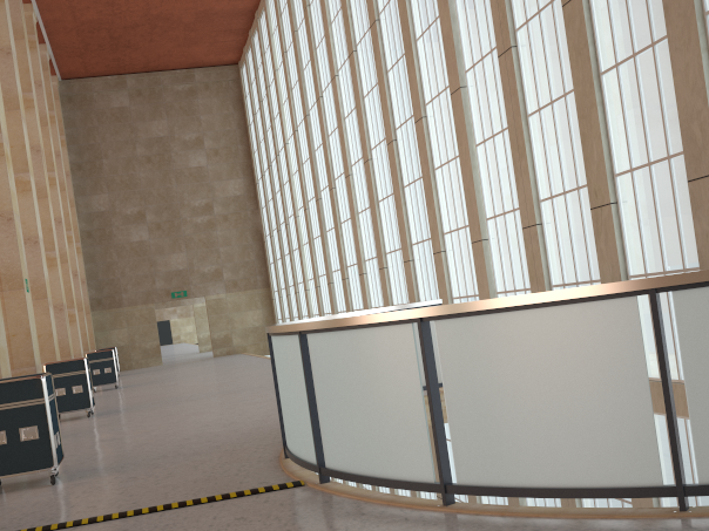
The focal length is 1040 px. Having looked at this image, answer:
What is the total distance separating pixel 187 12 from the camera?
2040 inches

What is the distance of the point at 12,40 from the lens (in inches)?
1377

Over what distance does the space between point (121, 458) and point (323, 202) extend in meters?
27.3

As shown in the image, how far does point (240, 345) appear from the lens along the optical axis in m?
62.5

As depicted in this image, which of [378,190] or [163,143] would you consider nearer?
[378,190]

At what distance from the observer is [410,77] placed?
2755 centimetres

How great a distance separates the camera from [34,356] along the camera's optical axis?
2743 centimetres

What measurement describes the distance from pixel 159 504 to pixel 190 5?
4257 centimetres

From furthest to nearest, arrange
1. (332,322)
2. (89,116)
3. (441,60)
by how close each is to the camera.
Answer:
(89,116), (441,60), (332,322)

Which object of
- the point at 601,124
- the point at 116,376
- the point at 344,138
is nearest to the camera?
the point at 601,124

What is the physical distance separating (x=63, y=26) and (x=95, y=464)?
3955cm

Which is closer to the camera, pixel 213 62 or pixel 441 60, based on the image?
pixel 441 60

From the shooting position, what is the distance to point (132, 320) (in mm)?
61315

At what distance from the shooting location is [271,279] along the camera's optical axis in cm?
6224

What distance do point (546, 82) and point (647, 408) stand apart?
41.1ft

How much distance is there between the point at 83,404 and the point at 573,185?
14.1m

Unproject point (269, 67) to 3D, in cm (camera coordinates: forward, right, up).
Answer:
(5232, -423, 986)

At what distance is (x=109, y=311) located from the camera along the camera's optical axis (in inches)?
2407

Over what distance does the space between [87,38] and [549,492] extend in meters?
49.9

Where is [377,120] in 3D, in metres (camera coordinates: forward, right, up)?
(32.18, 0.71, 4.47)

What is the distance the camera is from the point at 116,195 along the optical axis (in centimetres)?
6164

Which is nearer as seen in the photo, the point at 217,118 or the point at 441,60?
the point at 441,60

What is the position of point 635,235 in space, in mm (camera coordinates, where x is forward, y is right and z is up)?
(16611, 4508, 486)
